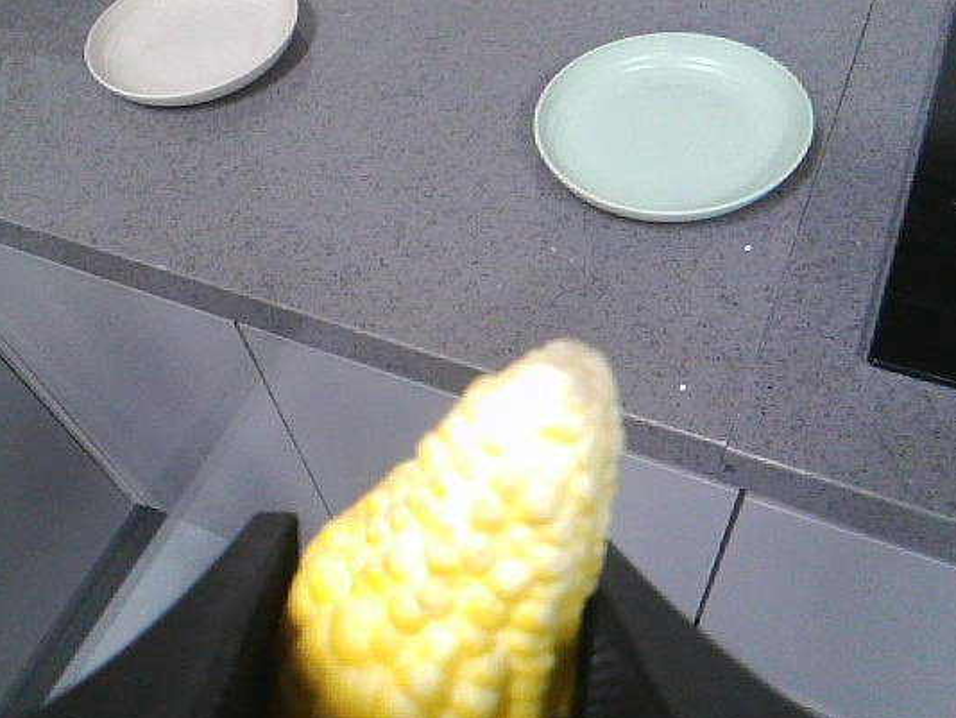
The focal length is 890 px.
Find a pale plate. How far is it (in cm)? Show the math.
Pixel: (665, 126)
Edges: (536, 127), (811, 127)
Span in the image = 811 − 536 = 275 px
Physical span ≈ 19.3 cm
Depth = focal length × physical span ÷ span in the image = 890 × 19.3 ÷ 275 = 62.5 cm
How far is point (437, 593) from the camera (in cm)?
9.2
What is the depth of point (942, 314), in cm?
54.7
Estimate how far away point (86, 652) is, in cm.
136.0
